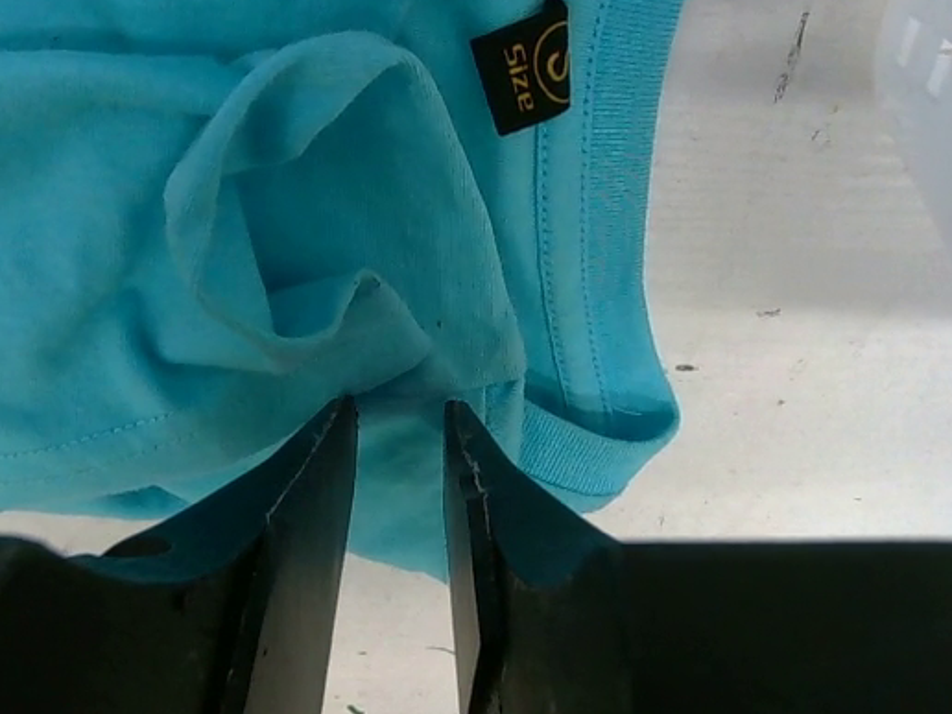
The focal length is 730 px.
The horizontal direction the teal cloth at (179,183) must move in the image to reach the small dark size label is right.
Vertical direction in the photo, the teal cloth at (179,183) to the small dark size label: up.
